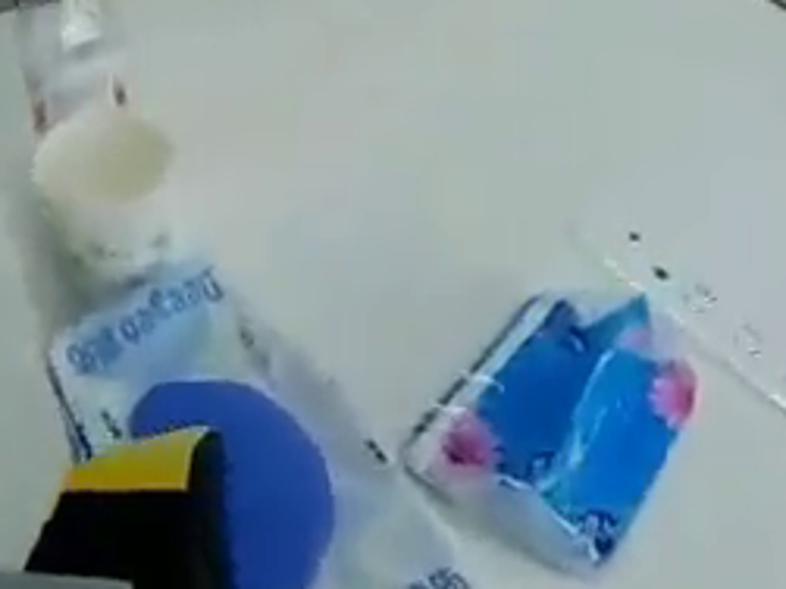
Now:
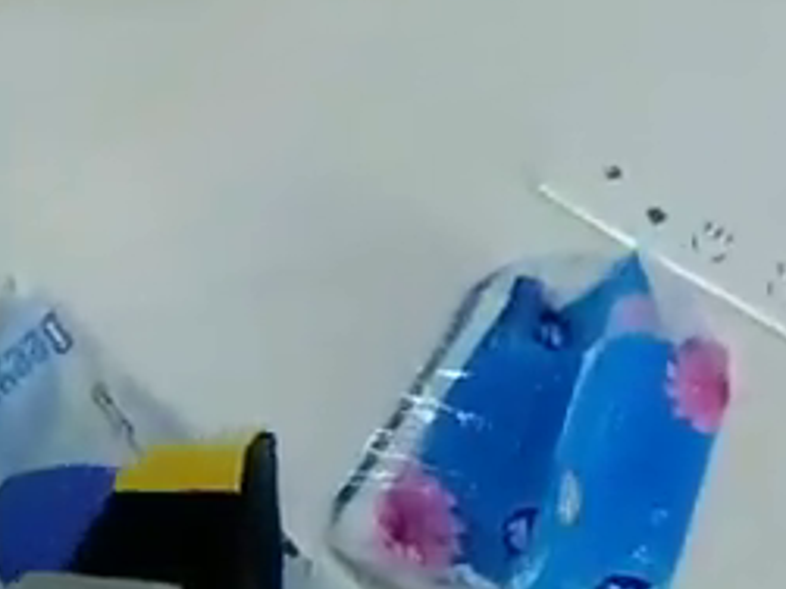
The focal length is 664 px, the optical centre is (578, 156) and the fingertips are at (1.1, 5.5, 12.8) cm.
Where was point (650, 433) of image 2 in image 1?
[634, 422]
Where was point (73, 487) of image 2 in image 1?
[215, 398]
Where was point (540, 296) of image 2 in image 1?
[569, 316]
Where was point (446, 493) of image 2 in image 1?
[492, 435]
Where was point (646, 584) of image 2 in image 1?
[615, 519]
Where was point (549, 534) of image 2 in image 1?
[560, 468]
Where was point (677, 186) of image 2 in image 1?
[685, 251]
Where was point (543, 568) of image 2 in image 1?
[555, 484]
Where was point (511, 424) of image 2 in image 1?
[541, 399]
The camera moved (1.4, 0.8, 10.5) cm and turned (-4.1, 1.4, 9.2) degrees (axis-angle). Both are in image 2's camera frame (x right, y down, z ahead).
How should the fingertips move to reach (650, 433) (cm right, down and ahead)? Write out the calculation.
In image 1: (634, 422)
Lens distortion: large, but it has little effect on this depth
Corrected for the turn = (634, 422) rotated by (4.1, -1.4, -9.2) degrees = (653, 357)
Disparity in y = 357 - 433 = -76 px
Pixels from centre = 357 - 156 = 201 px
Depth = (focal length * move down - pixels from centre * move ahead) / disparity = (664 * 0.8 - 201 * 10.5) / (-76) = (531.2 - 2110.5) / (-76) = -1579.3 / (-76) = 20.8 cm
Right of the camera ~ 2.4 cm
Down from the camera ~ 9.3 cm
Offset = (right, down, depth) - fingertips = (2.4, 9.3, 20.8) - (1.1, 5.5, 12.8) = (1.3, 3.8, 8.0) cm
Between the fingers? no
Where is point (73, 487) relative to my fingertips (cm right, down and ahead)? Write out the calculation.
In image 1: (215, 398)
Lens distortion: too large to triangulate
Estimated depth ~ 14.9 cm
Right of the camera ~ -16.5 cm
Down from the camera ~ 10.9 cm
Offset = (right, down, depth) - fingertips = (-16.5, 10.9, 14.9) - (1.1, 5.5, 12.8) = (-17.6, 5.4, 2.1) cm
Between the fingers? no
